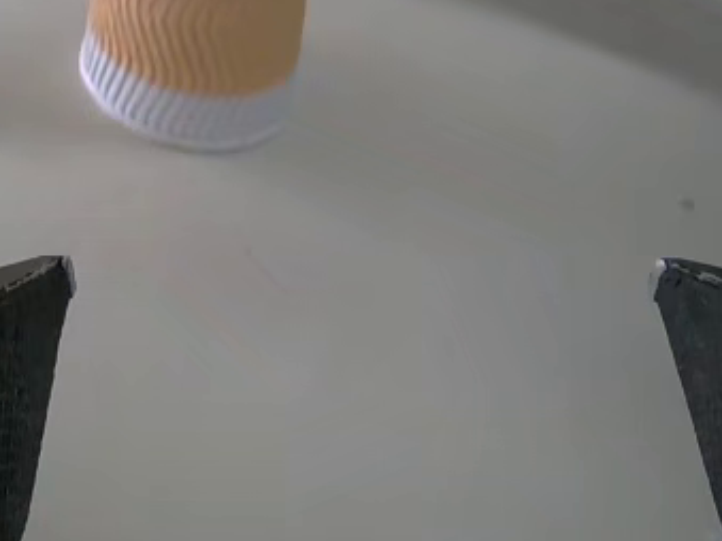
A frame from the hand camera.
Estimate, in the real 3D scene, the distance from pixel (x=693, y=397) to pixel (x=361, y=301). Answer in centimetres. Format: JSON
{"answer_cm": 14.6}
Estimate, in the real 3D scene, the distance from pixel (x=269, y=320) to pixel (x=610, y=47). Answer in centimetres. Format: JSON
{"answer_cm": 20.1}
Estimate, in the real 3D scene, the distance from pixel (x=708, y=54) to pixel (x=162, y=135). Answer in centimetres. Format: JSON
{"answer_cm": 23.9}
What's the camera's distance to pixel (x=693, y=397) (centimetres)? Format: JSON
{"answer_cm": 9.6}
